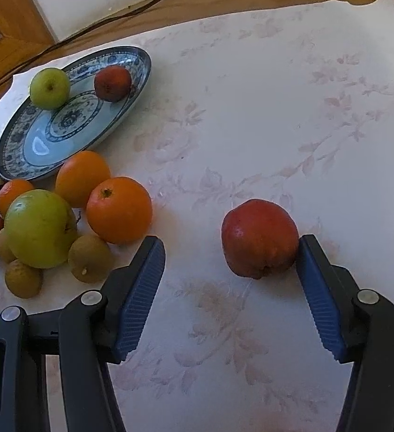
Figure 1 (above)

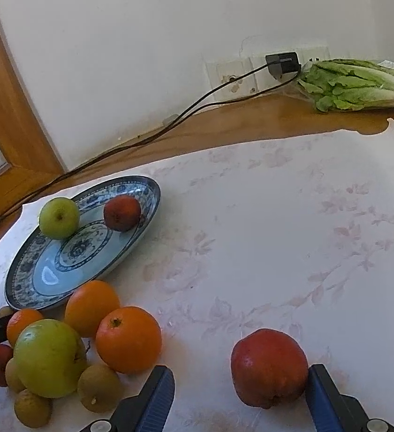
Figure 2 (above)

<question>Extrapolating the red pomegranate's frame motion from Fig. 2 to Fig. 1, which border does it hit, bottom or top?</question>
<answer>top</answer>
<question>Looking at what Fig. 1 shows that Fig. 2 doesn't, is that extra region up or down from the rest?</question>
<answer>down</answer>
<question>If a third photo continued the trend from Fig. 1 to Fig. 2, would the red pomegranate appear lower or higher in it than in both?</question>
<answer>lower</answer>
